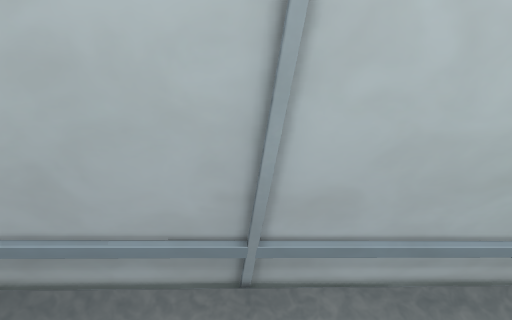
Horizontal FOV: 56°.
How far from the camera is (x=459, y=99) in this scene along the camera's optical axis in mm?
1266

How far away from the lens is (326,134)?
1.34 meters

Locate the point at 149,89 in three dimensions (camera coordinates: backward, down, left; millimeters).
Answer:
(-1177, -172, 260)

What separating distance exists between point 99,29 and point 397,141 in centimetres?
84.7

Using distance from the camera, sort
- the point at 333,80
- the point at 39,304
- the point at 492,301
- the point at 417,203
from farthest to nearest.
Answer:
1. the point at 492,301
2. the point at 39,304
3. the point at 417,203
4. the point at 333,80

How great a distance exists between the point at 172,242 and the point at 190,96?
0.67m

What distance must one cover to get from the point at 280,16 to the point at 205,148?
0.46 meters

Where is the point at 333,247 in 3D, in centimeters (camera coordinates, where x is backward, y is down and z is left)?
(-174.6, 31.7, -28.1)

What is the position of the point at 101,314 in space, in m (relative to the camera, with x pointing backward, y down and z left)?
(-1.780, 0.571, 0.571)

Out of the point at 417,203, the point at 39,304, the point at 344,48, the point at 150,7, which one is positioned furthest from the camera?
the point at 39,304

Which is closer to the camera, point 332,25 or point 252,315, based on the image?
point 332,25

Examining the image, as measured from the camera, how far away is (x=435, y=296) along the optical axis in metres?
1.97

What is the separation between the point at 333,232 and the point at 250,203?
1.183 ft

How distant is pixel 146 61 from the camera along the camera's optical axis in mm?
1113

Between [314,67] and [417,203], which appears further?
[417,203]

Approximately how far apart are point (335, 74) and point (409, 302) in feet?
3.85

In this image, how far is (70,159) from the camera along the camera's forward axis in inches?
53.25

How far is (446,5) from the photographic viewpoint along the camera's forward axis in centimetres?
104.8

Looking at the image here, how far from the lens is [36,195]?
146.7 cm

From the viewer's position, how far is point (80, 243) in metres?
1.65

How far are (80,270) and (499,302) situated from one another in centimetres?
168.3

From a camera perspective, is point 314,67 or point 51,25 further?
point 314,67

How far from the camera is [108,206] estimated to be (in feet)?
5.02
